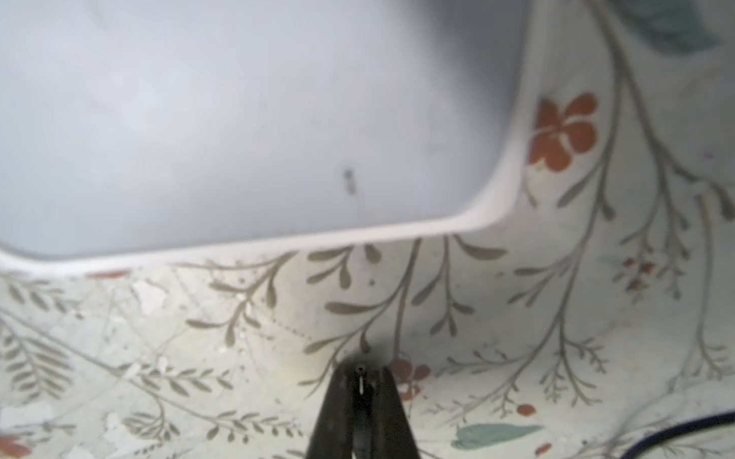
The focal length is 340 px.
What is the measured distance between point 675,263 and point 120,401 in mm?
150

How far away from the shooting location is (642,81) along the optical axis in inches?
2.34

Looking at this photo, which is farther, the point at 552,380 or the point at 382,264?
the point at 552,380

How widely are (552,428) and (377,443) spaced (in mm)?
91

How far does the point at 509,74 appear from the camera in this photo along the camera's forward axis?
3.4cm

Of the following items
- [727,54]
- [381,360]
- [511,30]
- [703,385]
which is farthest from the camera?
[703,385]

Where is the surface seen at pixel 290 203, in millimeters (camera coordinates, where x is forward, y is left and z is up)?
(41, 9, 3)

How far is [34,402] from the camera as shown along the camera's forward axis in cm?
9.4

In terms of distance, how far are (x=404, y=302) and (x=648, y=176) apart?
0.059 metres

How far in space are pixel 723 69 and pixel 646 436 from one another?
138mm

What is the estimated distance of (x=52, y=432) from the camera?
10.2 cm

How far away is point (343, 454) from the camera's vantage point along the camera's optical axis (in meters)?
0.069

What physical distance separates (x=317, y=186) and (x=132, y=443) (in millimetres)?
116

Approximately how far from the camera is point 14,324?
0.255ft

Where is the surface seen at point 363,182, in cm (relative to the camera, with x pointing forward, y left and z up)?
(4.0, 0.1, 0.5)

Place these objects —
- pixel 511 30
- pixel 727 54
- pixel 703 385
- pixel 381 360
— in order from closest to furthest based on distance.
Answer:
pixel 511 30 → pixel 727 54 → pixel 381 360 → pixel 703 385

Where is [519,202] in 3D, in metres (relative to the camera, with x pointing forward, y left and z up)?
(0.072, -0.032, 0.006)

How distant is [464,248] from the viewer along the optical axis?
0.255 ft

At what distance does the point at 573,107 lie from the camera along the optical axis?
0.061m

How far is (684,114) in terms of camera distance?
64 mm

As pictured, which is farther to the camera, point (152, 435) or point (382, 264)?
point (152, 435)

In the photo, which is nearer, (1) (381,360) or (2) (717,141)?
(2) (717,141)
